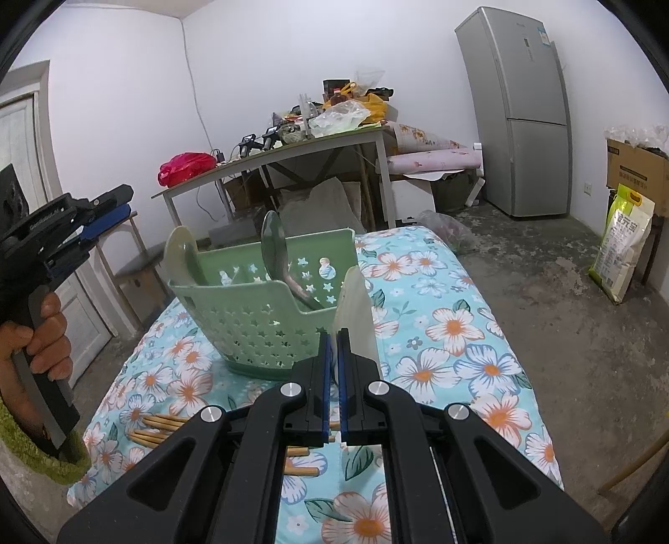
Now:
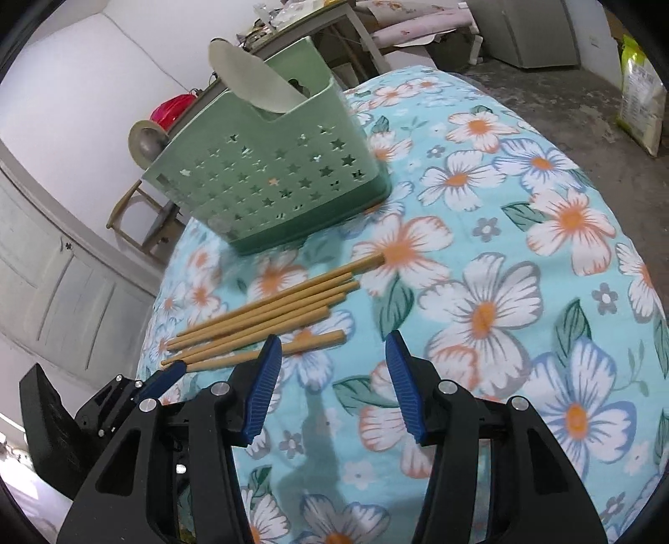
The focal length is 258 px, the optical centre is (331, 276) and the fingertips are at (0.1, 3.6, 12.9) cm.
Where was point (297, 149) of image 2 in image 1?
[314, 333]
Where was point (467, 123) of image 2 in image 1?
[446, 321]
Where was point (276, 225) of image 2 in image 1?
[274, 368]
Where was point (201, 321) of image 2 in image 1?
[186, 416]
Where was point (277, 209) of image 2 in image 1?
[278, 359]
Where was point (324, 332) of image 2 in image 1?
[303, 465]
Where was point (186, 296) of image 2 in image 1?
[171, 384]
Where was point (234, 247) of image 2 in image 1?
[226, 361]
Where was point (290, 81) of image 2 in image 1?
[322, 259]
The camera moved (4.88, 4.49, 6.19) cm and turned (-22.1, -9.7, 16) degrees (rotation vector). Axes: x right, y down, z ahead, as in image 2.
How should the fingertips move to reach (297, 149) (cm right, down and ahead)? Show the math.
In image 1: (314, 333)
Lens distortion: too large to triangulate
Estimated depth ≈ 16.1 cm
Right of the camera ≈ -2.4 cm
Down from the camera ≈ -8.7 cm
Offset = (right, down, depth) - fingertips = (-2.4, -8.7, 16.1) - (0.1, 3.6, 12.9) = (-2.5, -12.3, 3.2) cm
Between the fingers? no
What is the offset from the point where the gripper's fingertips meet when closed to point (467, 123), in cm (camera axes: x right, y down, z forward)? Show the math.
In image 1: (446, 321)
Lens distortion: too large to triangulate
Estimated depth ≈ 17.9 cm
Right of the camera ≈ 12.3 cm
Down from the camera ≈ -13.9 cm
Offset = (right, down, depth) - fingertips = (12.3, -13.9, 17.9) - (0.1, 3.6, 12.9) = (12.2, -17.5, 5.0) cm
Between the fingers? no
